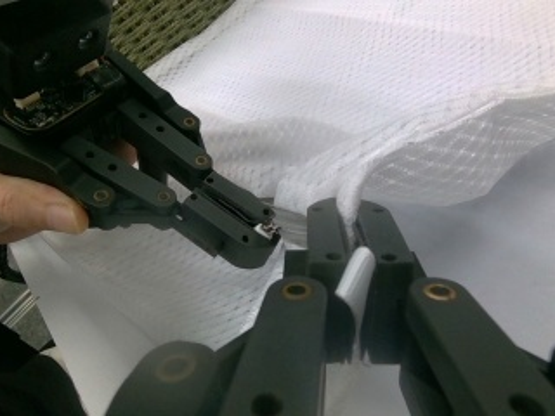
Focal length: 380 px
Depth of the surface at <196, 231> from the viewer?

Its depth is about 6.3in.

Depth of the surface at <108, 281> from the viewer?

Its depth is about 9.6in.

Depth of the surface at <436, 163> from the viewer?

Its depth is about 5.0in.

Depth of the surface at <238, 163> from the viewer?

Its depth is about 9.9in.

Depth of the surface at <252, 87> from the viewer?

Its depth is about 12.3in.

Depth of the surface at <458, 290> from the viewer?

Its depth is about 2.7in.

